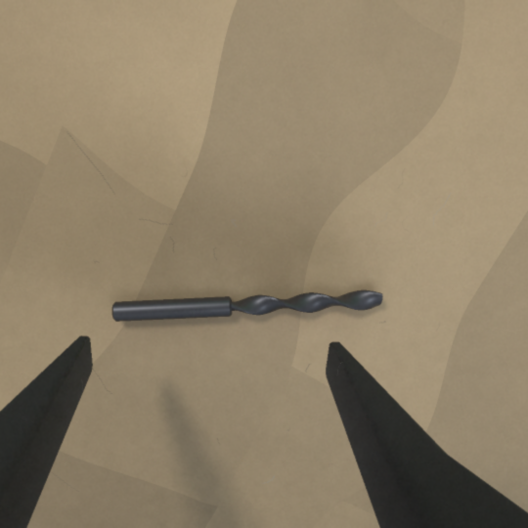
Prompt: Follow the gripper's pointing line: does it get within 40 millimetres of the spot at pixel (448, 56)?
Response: No.

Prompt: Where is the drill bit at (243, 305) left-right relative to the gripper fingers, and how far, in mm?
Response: 10 millimetres to the right.

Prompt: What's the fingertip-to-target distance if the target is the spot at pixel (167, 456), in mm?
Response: 61 millimetres.

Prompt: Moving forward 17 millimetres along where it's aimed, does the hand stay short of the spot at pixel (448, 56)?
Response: Yes.

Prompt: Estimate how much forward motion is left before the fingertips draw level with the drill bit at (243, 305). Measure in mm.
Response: 25 millimetres.

